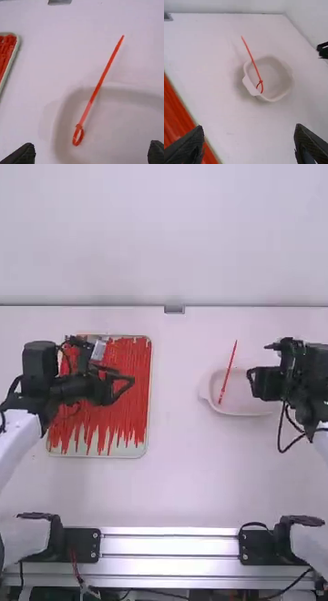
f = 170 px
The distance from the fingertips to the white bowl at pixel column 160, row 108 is eight inches.
